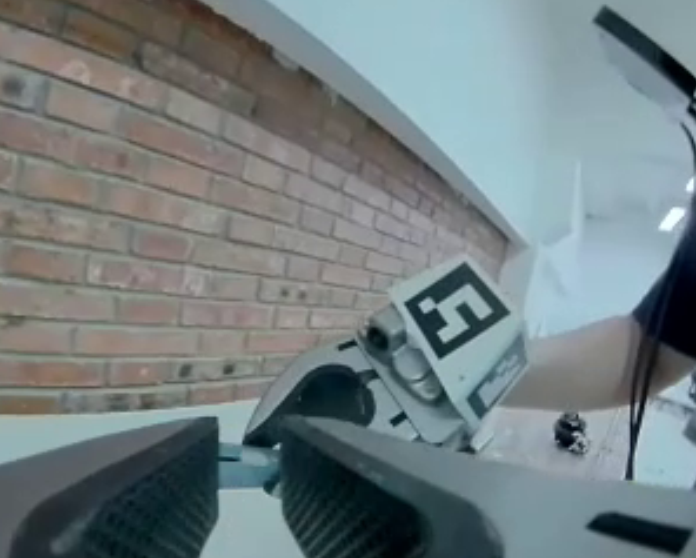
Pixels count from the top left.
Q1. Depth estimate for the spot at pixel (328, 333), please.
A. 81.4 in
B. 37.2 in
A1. B.

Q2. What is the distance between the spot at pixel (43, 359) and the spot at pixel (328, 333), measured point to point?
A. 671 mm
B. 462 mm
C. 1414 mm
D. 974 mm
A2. A.

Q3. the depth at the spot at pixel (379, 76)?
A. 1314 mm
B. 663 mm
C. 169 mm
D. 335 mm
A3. B.

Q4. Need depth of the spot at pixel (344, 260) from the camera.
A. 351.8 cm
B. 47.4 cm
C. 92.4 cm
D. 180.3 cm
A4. C.

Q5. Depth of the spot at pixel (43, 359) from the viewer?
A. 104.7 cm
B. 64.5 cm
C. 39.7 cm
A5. C.

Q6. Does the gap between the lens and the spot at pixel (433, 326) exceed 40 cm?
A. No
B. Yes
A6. A.

